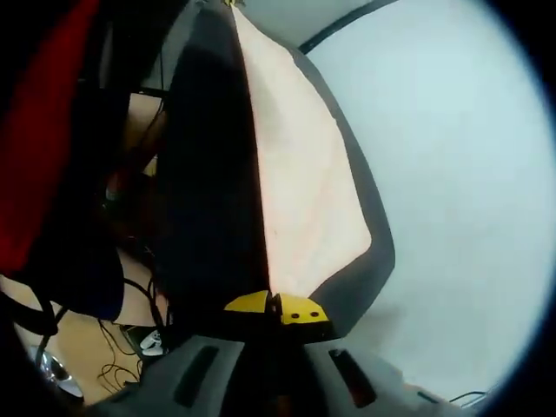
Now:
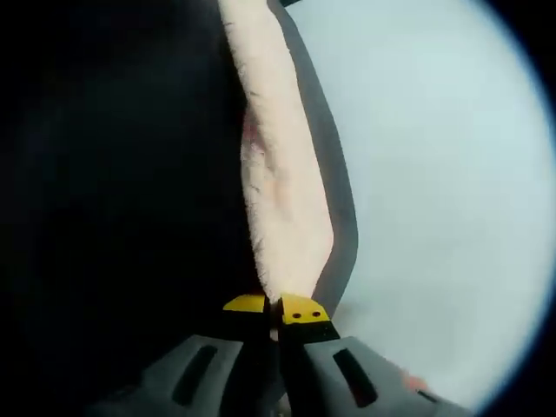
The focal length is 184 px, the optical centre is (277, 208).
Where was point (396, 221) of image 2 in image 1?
[422, 229]
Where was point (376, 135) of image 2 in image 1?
[399, 163]
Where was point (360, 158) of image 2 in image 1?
[389, 184]
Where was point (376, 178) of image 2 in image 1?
[403, 198]
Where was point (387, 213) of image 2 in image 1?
[415, 224]
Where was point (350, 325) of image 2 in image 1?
[394, 326]
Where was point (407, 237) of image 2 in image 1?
[433, 241]
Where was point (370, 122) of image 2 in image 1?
[393, 153]
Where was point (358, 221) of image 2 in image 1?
[393, 234]
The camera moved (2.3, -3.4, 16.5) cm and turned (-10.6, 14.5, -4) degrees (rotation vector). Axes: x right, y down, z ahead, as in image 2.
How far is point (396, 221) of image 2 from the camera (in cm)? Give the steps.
In image 1: (422, 229)
Lens distortion: too large to triangulate
Depth by eye ≈ 45.8 cm
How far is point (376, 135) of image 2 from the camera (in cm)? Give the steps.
In image 1: (399, 163)
Lens distortion: too large to triangulate
Depth by eye ≈ 46.6 cm
